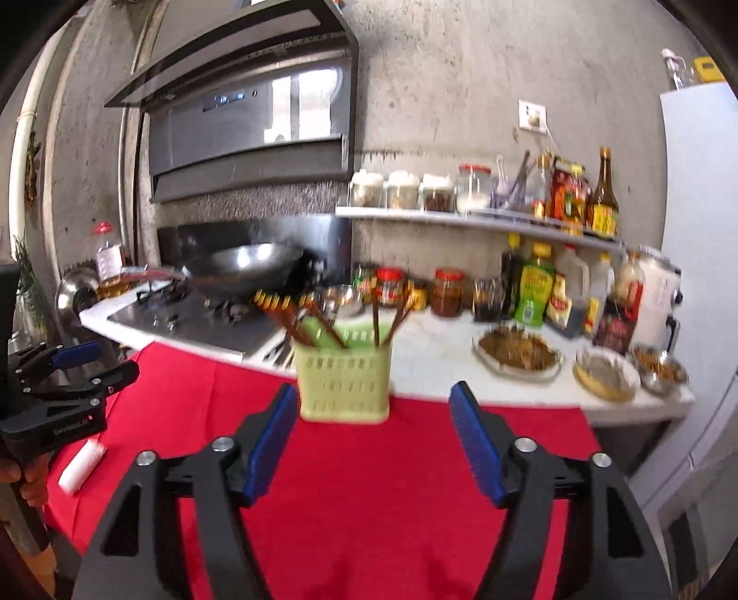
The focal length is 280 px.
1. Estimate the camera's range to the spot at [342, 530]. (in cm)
25.8
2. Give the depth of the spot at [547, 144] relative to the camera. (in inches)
23.6
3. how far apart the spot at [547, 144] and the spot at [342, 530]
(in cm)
98.5
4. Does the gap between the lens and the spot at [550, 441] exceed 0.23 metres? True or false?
True
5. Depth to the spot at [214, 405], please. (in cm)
43.1
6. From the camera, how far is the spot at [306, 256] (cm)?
90.3
